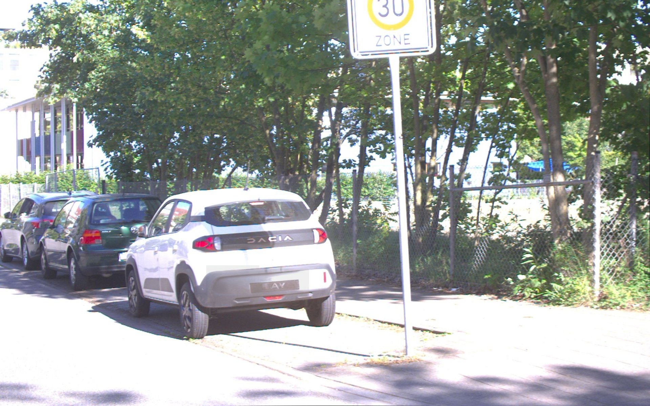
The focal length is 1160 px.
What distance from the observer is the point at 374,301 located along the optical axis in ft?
46.2

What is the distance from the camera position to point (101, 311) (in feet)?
48.6

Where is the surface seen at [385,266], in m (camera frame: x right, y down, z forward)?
(0.93, 1.01, 17.31)

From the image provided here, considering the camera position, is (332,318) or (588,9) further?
(332,318)

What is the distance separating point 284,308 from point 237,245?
117 centimetres

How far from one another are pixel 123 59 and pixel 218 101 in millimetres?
4069

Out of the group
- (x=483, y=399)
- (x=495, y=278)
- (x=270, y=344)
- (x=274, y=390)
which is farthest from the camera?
(x=495, y=278)

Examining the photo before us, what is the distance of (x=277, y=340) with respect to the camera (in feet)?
37.1

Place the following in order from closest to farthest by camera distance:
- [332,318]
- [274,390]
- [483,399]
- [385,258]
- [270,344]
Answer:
[483,399], [274,390], [270,344], [332,318], [385,258]

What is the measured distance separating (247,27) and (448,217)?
5.42 m

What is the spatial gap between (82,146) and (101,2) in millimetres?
45438

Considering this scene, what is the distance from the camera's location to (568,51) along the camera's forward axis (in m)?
13.5

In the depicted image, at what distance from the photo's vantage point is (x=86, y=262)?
1782cm

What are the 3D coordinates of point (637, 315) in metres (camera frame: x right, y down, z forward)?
(3.03, 1.12, 11.17)

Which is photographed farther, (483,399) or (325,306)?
(325,306)

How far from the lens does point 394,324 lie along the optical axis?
1189cm

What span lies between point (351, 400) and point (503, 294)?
18.9 ft

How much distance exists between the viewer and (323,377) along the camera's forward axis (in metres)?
8.99

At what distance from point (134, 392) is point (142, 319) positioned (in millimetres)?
5403

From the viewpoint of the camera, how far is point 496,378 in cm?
858

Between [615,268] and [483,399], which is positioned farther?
[615,268]

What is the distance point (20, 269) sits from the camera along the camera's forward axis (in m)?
22.6

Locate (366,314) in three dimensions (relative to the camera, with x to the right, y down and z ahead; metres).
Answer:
(0.48, 1.27, 12.79)
